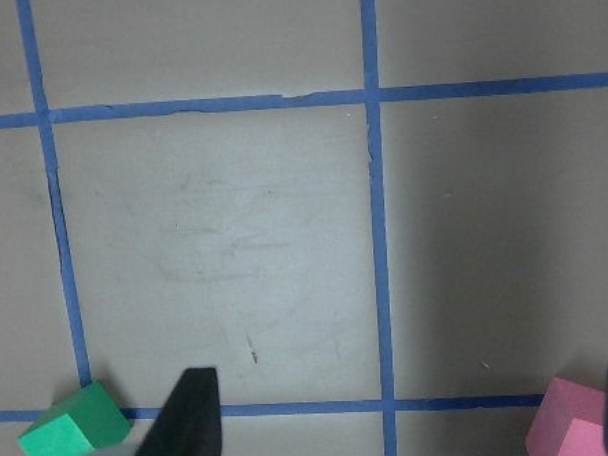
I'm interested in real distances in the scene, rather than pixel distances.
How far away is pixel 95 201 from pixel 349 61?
213mm

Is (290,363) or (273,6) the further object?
(290,363)

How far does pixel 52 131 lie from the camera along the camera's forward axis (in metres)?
0.48

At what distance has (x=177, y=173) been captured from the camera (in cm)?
47.6

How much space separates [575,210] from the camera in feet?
1.45

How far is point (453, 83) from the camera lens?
434 mm

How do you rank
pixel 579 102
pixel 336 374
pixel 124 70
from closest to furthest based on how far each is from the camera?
pixel 579 102 < pixel 124 70 < pixel 336 374

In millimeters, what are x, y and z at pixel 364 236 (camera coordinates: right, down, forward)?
(44, 7, 468)

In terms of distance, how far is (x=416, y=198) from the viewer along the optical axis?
0.46 meters

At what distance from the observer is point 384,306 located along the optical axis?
1.567 ft

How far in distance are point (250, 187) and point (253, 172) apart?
0.01 metres

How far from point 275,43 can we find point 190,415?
36.0 centimetres

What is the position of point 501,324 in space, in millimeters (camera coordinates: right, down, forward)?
(147, 72, 468)

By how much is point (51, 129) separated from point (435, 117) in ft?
0.91

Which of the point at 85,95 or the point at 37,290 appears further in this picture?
the point at 37,290

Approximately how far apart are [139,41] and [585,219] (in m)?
0.34

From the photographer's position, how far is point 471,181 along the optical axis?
44.7cm

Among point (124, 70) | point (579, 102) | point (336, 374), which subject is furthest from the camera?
point (336, 374)

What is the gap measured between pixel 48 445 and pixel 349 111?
323 millimetres

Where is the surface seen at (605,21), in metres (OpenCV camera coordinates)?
(0.201, -0.138, 0.411)

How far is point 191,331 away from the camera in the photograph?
0.50 meters

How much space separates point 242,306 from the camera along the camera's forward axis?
493mm
